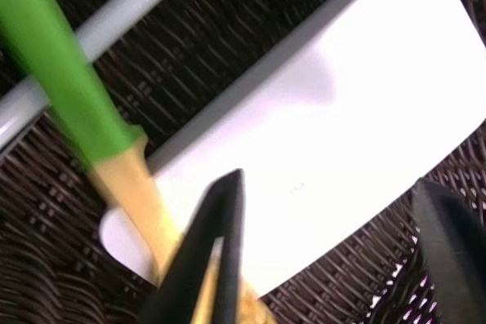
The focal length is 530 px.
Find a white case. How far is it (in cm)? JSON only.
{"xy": [336, 112], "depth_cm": 15.1}
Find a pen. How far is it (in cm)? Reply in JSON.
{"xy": [2, 121], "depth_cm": 15.3}
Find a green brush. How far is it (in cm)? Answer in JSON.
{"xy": [34, 38], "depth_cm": 13.8}
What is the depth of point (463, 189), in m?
0.254
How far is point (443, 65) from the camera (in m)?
0.154
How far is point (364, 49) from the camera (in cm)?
14.4
